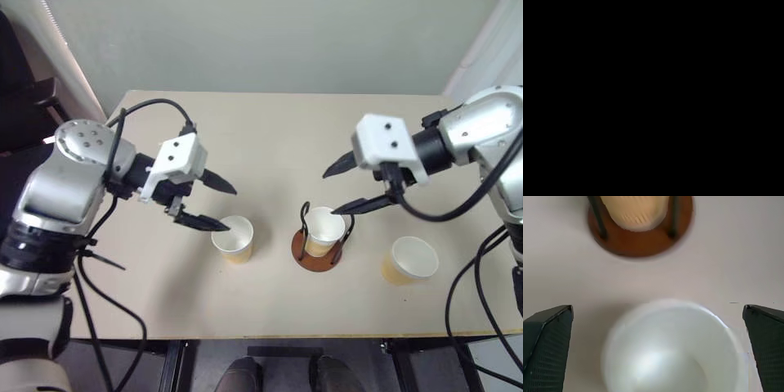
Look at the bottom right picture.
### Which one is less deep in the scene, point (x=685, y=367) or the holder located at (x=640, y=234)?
Point (x=685, y=367).

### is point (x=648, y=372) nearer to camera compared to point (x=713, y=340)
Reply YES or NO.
NO.

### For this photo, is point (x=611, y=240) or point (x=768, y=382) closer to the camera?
Point (x=768, y=382).

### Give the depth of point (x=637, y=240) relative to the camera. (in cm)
~28.1 cm.

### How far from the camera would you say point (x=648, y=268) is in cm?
~28.1 cm.

